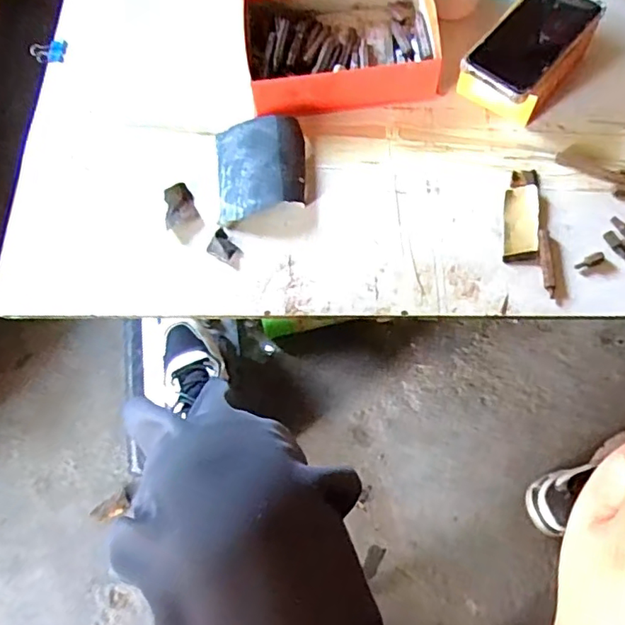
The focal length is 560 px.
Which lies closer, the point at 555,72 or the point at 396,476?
the point at 555,72

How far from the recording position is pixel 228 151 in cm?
58.7

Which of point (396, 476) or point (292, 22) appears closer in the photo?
point (292, 22)

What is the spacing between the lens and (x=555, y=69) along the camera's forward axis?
0.58m

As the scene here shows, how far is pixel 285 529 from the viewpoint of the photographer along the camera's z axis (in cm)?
31.0

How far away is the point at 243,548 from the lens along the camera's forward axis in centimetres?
29.3

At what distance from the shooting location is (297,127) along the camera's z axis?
601mm

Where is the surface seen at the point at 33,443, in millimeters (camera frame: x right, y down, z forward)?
(-483, 227, 974)

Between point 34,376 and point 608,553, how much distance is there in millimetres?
1022

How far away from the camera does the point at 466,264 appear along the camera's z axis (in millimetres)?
552

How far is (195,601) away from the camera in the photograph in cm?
28.6

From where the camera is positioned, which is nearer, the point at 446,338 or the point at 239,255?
the point at 239,255

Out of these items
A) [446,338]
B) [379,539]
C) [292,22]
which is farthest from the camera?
[446,338]

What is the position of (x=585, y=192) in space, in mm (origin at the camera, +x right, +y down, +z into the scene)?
(273, -121, 565)

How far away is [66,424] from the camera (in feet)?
3.22

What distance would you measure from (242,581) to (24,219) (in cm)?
49.1

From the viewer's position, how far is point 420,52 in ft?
2.03

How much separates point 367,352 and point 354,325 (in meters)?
0.05

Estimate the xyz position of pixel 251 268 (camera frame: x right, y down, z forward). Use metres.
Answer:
(-0.061, -0.044, 0.563)

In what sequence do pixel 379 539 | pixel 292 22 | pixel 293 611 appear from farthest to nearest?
pixel 379 539 → pixel 292 22 → pixel 293 611

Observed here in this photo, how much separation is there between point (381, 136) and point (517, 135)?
0.473 feet

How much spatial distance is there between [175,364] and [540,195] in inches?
18.80

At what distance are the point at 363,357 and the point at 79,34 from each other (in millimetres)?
635
